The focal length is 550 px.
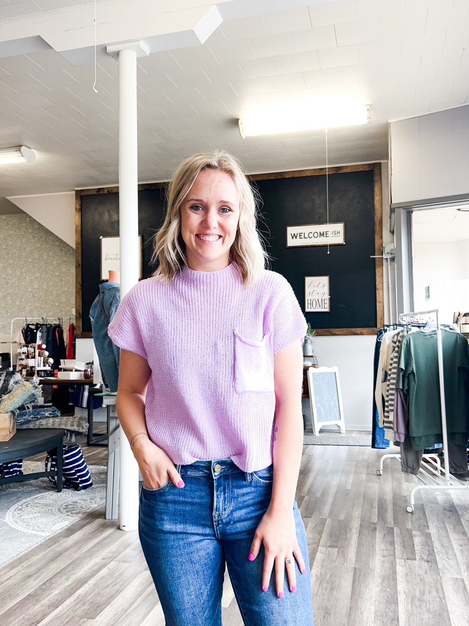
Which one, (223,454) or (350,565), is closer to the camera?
(223,454)

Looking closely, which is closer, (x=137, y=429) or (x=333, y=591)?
(x=137, y=429)

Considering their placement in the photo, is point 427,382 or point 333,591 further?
point 427,382

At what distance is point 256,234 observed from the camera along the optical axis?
1.12 meters

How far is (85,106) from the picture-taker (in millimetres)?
5164

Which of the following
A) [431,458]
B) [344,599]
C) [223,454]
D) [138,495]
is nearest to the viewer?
[223,454]

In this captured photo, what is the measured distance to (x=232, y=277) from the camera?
107cm

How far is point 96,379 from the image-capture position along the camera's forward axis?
22.5ft

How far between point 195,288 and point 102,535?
9.12 feet

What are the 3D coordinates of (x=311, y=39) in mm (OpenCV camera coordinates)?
(571, -2033, 4074)

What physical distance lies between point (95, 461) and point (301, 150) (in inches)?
162

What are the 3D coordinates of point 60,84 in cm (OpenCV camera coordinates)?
(-150, -197, 471)

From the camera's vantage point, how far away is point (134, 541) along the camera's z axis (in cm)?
327

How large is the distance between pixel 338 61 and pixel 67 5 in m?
2.10

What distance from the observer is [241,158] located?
6.89 meters

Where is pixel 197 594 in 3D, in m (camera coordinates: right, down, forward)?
(-0.07, 0.51, 1.02)

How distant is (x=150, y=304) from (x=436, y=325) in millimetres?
3484

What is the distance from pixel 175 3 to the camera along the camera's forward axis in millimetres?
3417

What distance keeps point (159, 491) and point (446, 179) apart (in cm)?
499

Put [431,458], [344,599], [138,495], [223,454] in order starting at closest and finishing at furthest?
[223,454]
[344,599]
[138,495]
[431,458]

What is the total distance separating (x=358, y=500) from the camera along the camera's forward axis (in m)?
4.04

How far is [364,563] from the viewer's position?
295cm

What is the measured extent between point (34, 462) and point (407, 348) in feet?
12.2
